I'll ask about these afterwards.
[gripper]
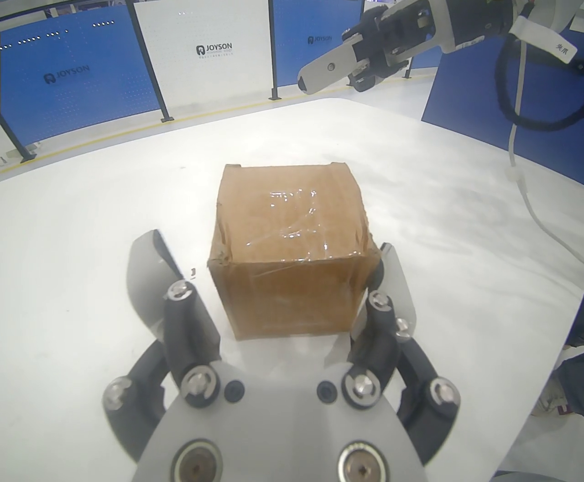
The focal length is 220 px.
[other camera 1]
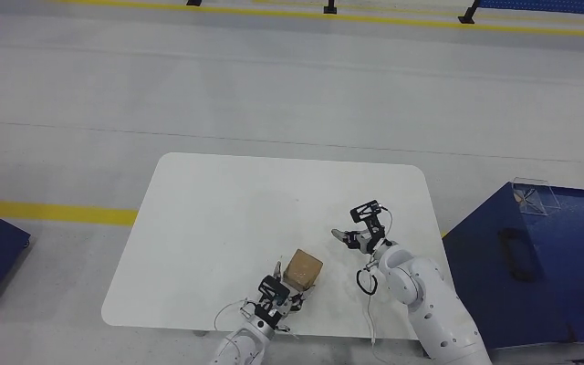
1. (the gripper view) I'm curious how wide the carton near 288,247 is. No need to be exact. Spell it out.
seven centimetres
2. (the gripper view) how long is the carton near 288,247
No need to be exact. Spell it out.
eleven centimetres
